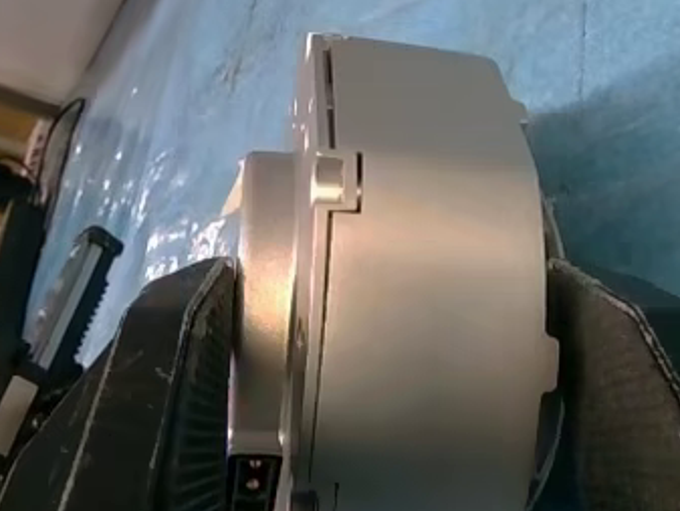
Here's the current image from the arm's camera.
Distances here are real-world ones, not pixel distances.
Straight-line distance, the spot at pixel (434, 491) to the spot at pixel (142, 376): 37 millimetres.
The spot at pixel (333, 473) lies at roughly 90 millimetres from the camera.
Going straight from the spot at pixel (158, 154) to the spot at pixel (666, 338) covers 468 millimetres.
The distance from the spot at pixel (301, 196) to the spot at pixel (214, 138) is 297 millimetres.
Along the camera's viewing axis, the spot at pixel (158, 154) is 514 millimetres out.
